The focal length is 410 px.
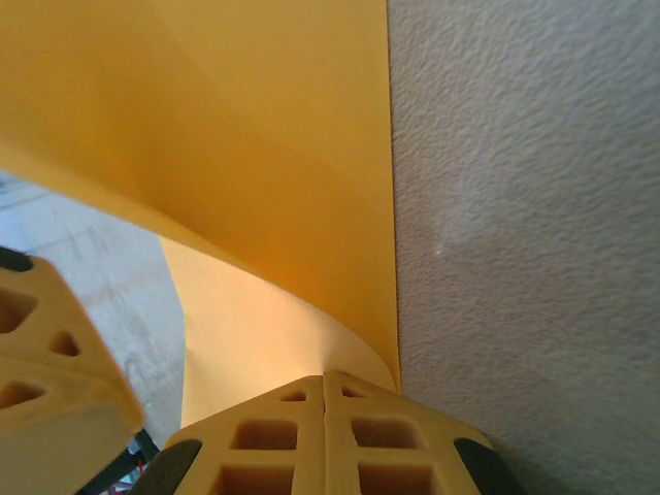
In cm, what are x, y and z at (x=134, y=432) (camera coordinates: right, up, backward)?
(-3.7, -3.6, -7.8)

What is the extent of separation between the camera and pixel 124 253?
187 mm

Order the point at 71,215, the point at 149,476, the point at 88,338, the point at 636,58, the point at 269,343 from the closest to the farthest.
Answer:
the point at 636,58 < the point at 149,476 < the point at 88,338 < the point at 269,343 < the point at 71,215

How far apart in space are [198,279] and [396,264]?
3.25 inches

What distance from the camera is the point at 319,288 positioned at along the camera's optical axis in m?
0.079

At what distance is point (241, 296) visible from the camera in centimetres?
10.7

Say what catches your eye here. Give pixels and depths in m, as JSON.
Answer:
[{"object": "paper", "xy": [268, 155], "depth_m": 0.073}]

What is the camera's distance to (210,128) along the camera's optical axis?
8.3cm

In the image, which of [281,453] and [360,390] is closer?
[281,453]

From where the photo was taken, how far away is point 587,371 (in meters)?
0.047

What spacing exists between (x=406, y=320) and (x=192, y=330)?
0.353 feet

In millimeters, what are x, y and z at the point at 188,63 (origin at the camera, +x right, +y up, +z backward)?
(-27, 35, -79)

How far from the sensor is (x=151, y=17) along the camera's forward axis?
81mm

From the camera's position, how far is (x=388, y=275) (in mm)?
66

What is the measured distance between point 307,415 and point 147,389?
0.279m

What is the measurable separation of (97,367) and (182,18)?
0.217 feet

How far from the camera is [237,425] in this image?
2.70 inches

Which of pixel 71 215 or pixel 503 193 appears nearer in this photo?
pixel 503 193
